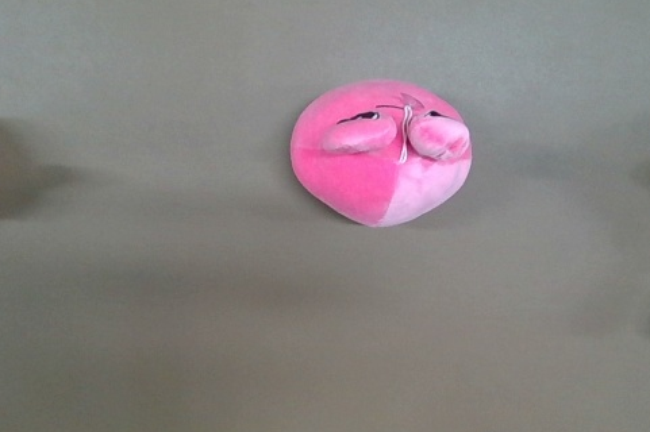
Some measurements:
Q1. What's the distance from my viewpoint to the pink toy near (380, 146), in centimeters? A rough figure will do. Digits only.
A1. 45

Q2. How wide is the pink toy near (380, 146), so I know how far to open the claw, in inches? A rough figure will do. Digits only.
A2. 7

